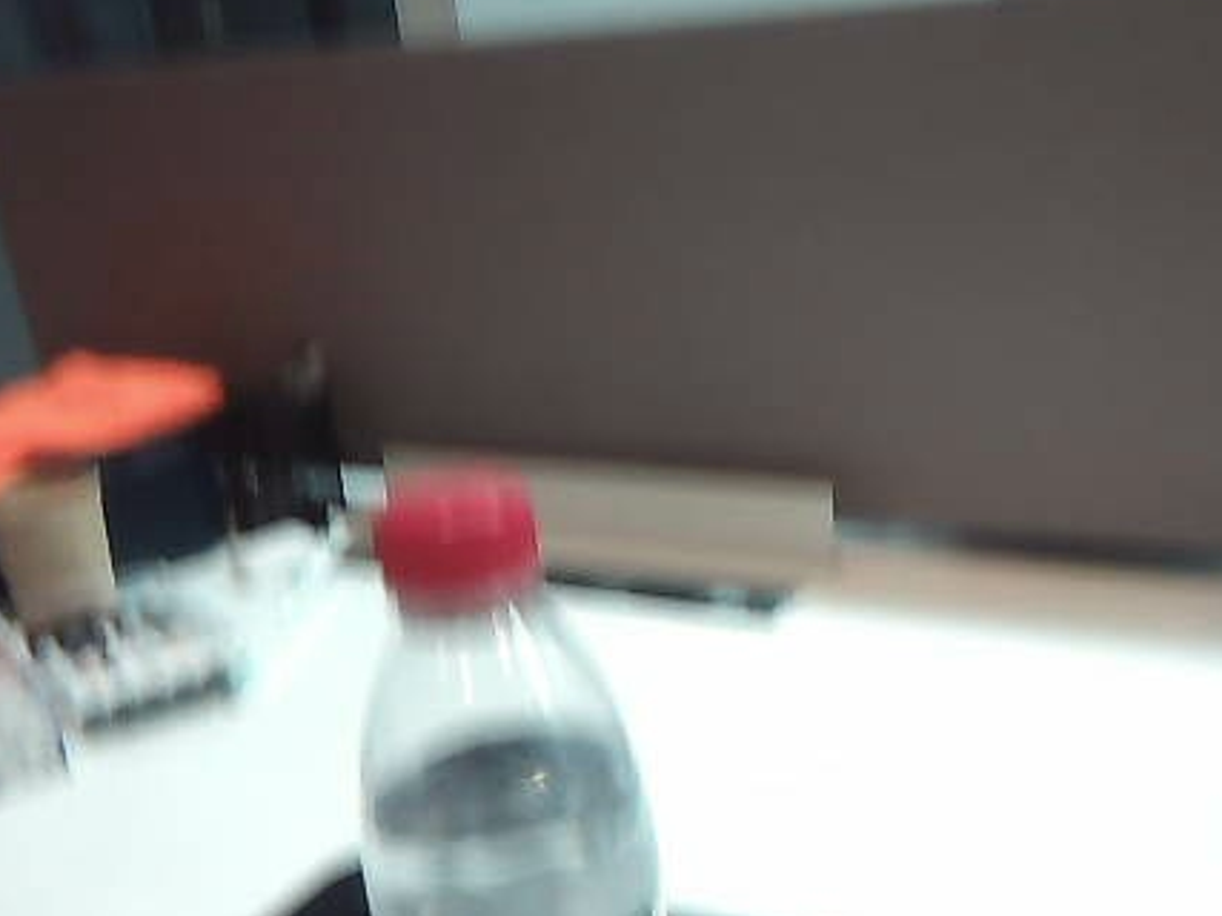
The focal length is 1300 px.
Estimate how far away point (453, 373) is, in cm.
94.8
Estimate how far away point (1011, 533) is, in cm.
81.2
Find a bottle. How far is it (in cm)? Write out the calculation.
Position in the image: (510, 871)
Edges: (371, 900), (652, 832)
Span in the image = sqrt((652 - 371)^2 + (900 - 832)^2) = 289 px
Real span ≈ 6.0 cm
Distance = focal length * real span / span in the image = 1300 * 6.0 / 289 = 27.0 cm
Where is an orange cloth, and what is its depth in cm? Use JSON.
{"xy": [93, 405], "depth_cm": 91.5}
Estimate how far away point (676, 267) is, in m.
0.829
